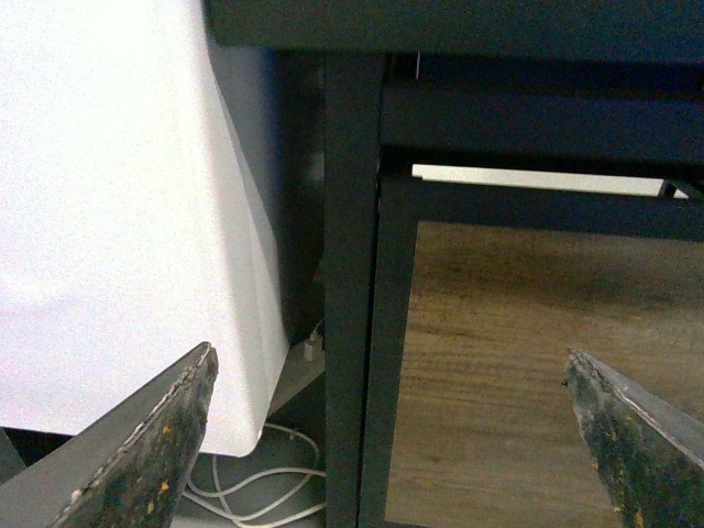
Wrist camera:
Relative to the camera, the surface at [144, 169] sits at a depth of 251 mm.
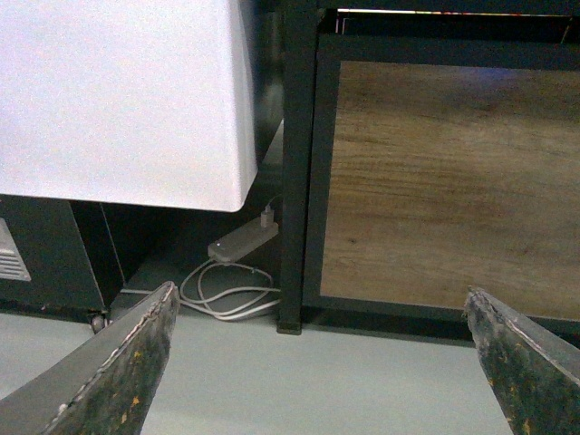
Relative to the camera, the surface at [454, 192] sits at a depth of 526 mm.
